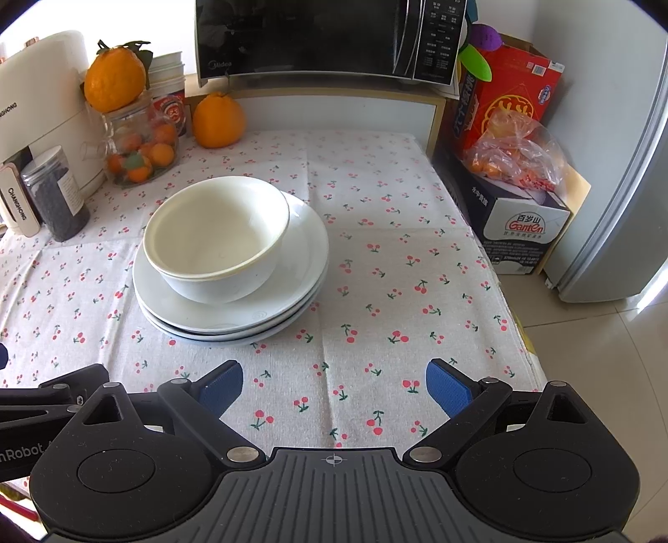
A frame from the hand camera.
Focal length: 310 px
### How much farther from the camera is point 379,315 than point 201,485, in inches?
~8.9 inches

### dist point 379,315 to point 115,255, in inches?
~11.8 inches

### Point 222,60 is how far from the camera, in inches?
~15.2 inches

### what depth is point 261,112 at
[inches]
~19.9 inches

### From where the camera sits, does point 270,209 lie nearer than point 399,192? (yes/no)
yes

